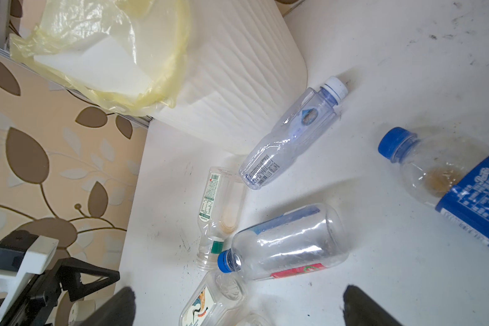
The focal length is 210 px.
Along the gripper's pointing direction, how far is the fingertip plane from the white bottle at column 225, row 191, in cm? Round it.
I'd say 24 centimetres.

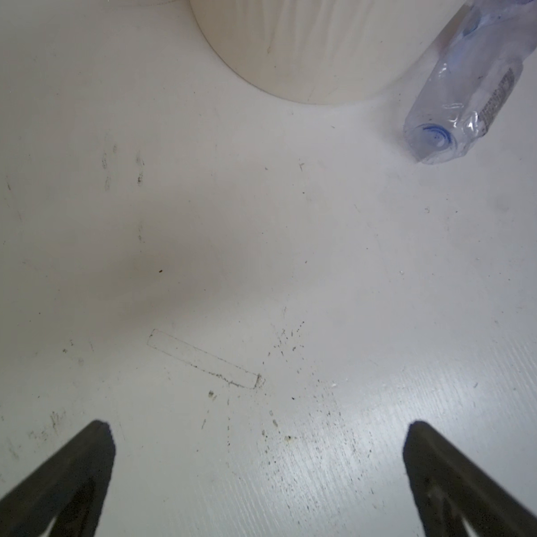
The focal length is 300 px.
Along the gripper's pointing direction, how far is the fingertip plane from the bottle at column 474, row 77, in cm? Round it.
I'd say 17 centimetres.

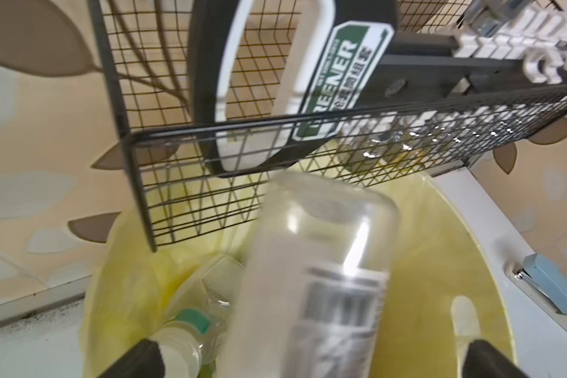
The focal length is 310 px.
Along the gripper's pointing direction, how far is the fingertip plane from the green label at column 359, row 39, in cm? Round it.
I'd say 8 centimetres.

